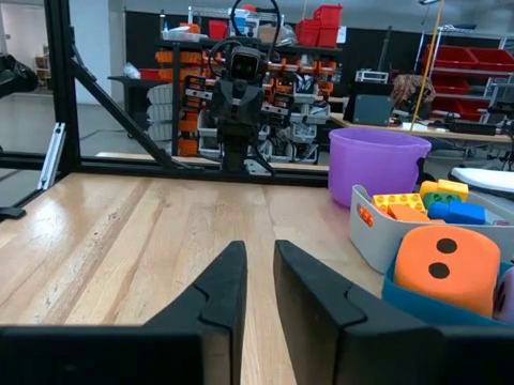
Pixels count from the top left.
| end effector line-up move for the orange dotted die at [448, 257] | right by 198 mm, down by 112 mm |
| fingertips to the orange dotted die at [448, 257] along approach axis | 185 mm |
